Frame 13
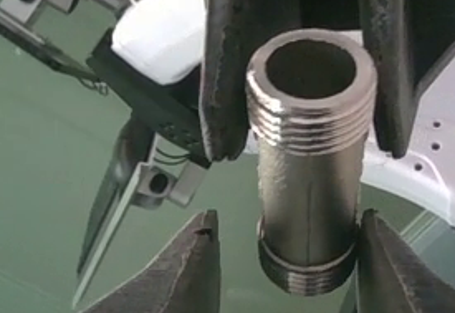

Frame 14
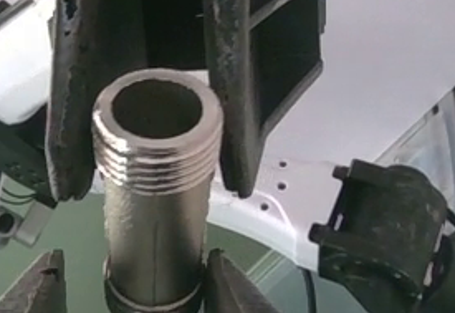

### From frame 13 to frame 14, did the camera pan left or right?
right

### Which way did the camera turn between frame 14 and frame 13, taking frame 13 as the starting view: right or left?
right

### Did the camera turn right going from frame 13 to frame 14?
yes

